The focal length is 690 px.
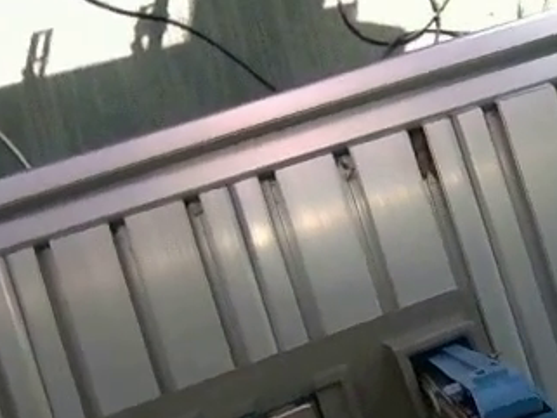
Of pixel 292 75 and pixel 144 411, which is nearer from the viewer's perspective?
pixel 144 411

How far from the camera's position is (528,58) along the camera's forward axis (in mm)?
356

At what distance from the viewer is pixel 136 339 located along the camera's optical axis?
35.4cm

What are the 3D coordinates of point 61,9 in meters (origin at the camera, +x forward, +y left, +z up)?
(1.277, 0.373, 0.343)

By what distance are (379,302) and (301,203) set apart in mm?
64

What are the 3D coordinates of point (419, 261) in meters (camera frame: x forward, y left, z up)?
(0.346, -0.072, -0.027)

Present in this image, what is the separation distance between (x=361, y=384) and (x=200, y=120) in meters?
0.156

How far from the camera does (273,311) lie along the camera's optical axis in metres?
0.350

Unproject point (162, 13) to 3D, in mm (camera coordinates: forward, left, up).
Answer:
(1263, 198, 338)

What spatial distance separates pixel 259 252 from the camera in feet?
1.161

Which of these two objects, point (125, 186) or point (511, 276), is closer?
point (511, 276)

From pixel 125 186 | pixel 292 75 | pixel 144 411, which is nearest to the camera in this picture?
pixel 144 411

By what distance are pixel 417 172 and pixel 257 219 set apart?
0.085 meters

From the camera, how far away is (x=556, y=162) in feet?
1.137

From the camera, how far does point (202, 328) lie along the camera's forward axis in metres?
0.351

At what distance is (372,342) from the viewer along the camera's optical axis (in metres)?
0.334

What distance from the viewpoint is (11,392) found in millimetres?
357

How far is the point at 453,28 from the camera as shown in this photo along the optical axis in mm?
1224

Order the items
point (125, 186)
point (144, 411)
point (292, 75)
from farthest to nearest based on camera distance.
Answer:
point (292, 75)
point (125, 186)
point (144, 411)

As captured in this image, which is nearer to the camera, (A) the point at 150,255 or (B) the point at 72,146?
(A) the point at 150,255

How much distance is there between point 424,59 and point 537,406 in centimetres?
22.0

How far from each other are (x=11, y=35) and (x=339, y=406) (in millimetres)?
1144

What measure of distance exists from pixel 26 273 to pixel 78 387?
0.209ft
